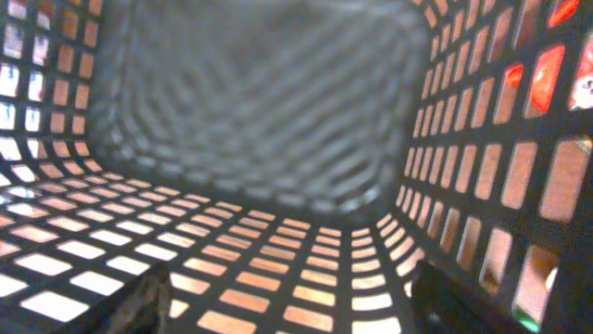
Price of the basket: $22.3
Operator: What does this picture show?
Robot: It shows a view down into an empty dark basket with openwork sides.
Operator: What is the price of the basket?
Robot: $22.3
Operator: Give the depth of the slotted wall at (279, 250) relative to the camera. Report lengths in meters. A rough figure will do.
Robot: 0.24
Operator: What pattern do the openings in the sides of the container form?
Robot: A grid of rectangular holes
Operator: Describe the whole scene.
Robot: The camera looks down into a dark basket with sides full of rectangular openings and a grey bottom with nothing on it. Light and pinkish tones show through the openings, with some bright red visible beyond the right side. Blurry dark shapes, probably parts of the gripper, poke in at the lower edge.
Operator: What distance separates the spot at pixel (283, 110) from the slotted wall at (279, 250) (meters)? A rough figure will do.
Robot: 0.15
